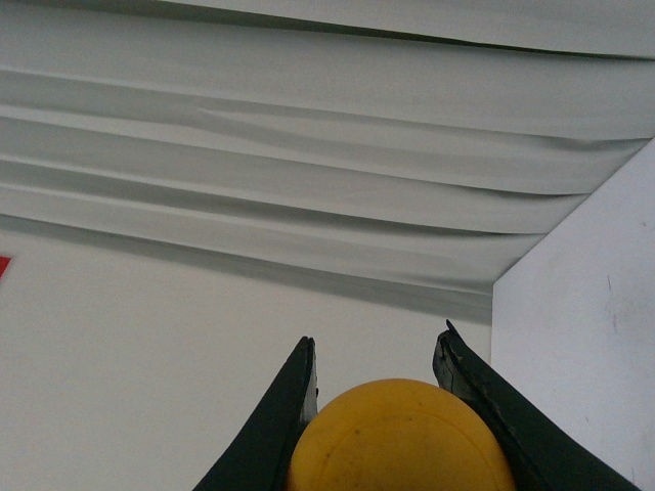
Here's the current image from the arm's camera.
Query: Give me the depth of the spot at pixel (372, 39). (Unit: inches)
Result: 14.2
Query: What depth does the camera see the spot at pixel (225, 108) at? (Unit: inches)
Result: 18.1
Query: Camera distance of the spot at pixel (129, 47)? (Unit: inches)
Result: 15.5
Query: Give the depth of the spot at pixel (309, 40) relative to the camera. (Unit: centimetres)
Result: 36.3
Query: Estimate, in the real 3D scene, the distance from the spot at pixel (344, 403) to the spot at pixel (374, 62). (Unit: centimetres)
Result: 36.6
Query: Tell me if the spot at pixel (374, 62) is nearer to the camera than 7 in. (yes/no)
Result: no
